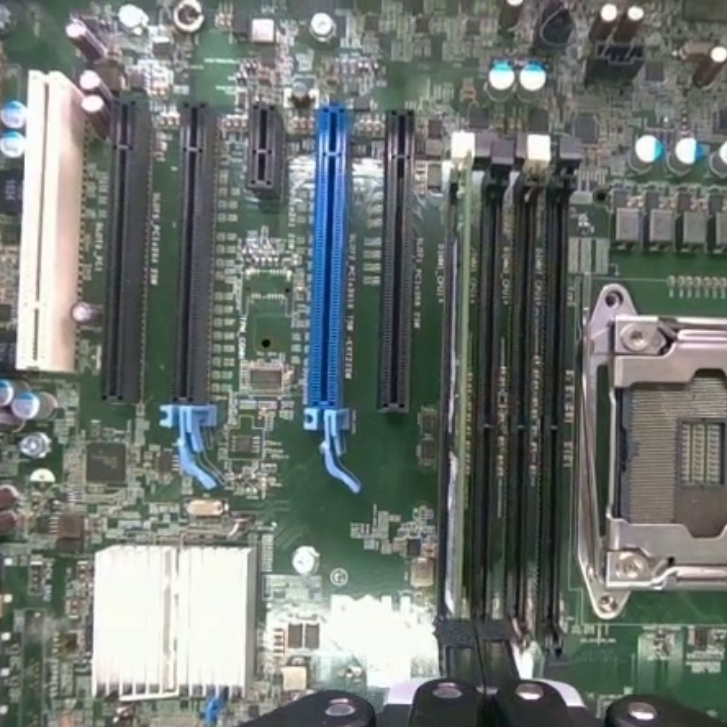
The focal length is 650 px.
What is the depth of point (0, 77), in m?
0.197
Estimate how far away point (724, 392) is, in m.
0.199
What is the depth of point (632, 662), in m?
0.200
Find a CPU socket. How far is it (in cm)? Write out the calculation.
Position in the image: (703, 465)
Edge pixels: (707, 587), (709, 319)
Span in the image = √((709 - 707)² + (587 - 319)²) = 268 px
True span ≈ 8.3 cm
Depth = focal length × true span / span in the image = 650 × 8.3 / 268 = 20.1 cm
